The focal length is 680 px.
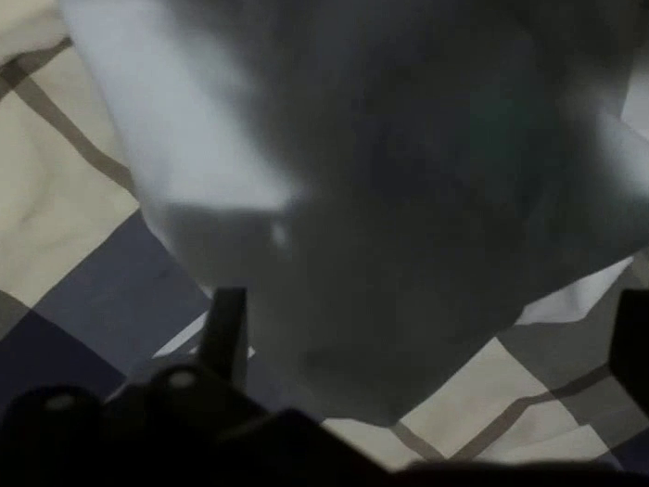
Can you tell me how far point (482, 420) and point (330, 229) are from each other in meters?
0.219

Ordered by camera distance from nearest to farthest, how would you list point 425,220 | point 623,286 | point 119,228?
1. point 425,220
2. point 119,228
3. point 623,286

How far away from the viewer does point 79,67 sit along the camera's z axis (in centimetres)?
27.3

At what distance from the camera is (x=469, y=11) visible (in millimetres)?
201

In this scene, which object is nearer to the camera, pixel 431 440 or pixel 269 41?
pixel 269 41

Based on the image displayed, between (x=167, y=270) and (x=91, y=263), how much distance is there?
0.035m

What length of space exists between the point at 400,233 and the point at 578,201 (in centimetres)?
5.8

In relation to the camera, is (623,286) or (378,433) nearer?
(623,286)

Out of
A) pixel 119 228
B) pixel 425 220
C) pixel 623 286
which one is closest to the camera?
pixel 425 220

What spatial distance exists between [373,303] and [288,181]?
0.052 metres

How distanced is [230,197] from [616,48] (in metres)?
0.134

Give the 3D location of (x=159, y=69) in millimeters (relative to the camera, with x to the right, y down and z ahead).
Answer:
(-48, -51, 195)

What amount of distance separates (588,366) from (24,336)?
28.9cm

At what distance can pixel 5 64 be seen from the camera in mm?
267

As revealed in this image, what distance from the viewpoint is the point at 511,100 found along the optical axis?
0.691ft

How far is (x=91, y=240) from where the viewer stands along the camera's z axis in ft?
1.004

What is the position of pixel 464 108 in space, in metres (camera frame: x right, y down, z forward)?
(0.042, -0.041, 0.208)

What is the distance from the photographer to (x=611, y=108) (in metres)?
0.225

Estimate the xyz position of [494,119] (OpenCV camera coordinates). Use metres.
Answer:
(0.052, -0.038, 0.211)

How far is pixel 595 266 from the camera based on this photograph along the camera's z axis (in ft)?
0.759

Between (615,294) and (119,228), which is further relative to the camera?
(615,294)

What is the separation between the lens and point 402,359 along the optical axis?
242 millimetres

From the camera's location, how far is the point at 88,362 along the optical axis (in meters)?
0.333
